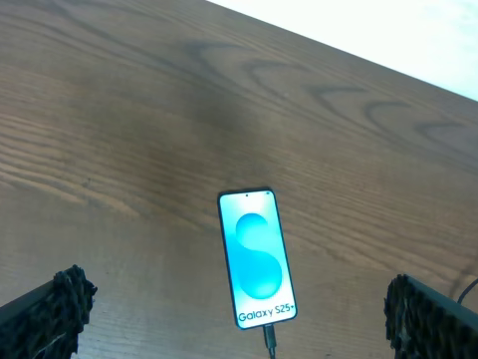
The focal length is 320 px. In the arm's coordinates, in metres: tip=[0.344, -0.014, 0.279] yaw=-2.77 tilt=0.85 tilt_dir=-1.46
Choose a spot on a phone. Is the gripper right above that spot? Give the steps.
Phone: at (263, 298)
Where the gripper would land: (161, 298)
Offset right in the image: about 0.115 m
Offset up in the image: about 0.003 m
Image right, in the arm's axes = (cos(yaw), sin(yaw)) = (cos(-2.77), sin(-2.77)) = (-0.932, -0.363)
Image up, in the arm's axes = (-sin(yaw), cos(yaw)) = (0.363, -0.932)
Move = offset right * image right + offset up * image up = 0.115 * (-0.932, -0.363) + 0.003 * (0.363, -0.932) = (-0.106, -0.045) m
Goal = tip + move = (0.344, -0.014) + (-0.106, -0.045) = (0.238, -0.059) m
Length of the move = sqrt((-0.106)^2 + (-0.045)^2) = 0.115 m
Lined up (within 0.02 m)? 0.115 >= 0.02, so no
